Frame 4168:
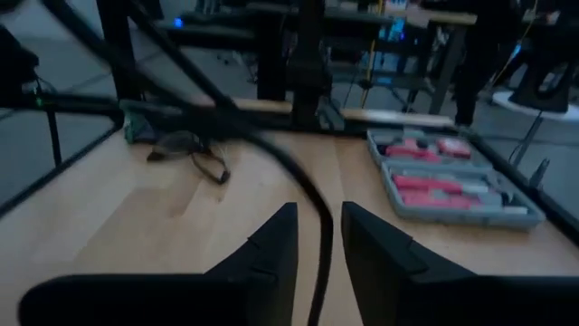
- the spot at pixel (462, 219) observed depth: 0.40 m
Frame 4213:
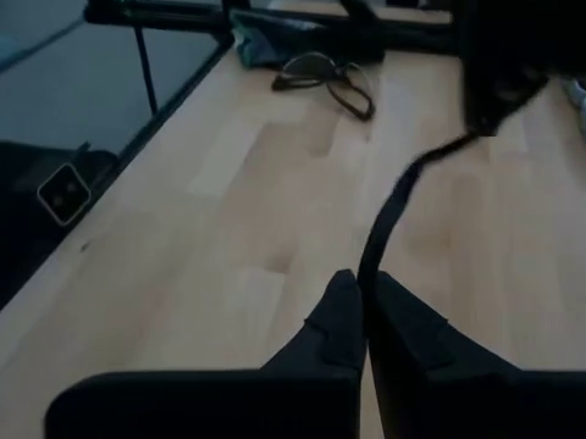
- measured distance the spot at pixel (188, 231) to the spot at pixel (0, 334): 0.15 m
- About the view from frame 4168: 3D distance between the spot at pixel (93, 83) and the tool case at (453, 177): 3.52 m
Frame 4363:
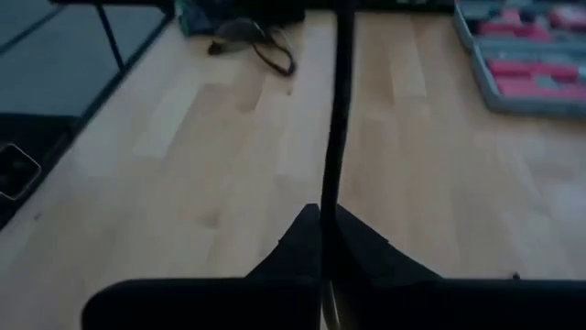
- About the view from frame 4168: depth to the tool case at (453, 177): 0.48 m
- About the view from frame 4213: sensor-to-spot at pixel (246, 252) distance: 0.35 m
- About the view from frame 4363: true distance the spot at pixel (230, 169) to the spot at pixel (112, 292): 0.29 m
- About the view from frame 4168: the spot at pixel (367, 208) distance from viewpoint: 0.42 m
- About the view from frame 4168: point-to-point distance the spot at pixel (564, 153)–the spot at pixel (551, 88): 1.76 m
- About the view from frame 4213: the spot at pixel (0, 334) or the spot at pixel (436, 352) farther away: the spot at pixel (0, 334)
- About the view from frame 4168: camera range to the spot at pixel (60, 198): 0.39 m
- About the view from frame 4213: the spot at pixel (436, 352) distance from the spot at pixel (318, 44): 0.56 m
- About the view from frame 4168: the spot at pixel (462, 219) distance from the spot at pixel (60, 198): 0.54 m
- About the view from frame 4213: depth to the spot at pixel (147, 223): 0.38 m
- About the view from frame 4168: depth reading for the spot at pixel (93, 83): 3.00 m
